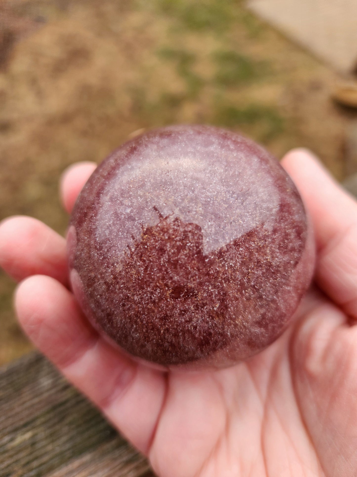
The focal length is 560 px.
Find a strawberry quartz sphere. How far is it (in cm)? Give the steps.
Position in the image: (189, 247)
Edge pixels: (79, 196), (300, 299)
Size in the image = √((300 − 79)² + (299 − 196)²) = 244 px
Physical size ≈ 6.3 cm
Depth = focal length × physical size ÷ size in the image = 560 × 6.3 ÷ 244 = 14.5 cm
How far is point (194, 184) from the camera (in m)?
0.147
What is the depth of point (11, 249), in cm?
17.5
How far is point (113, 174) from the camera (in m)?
0.154
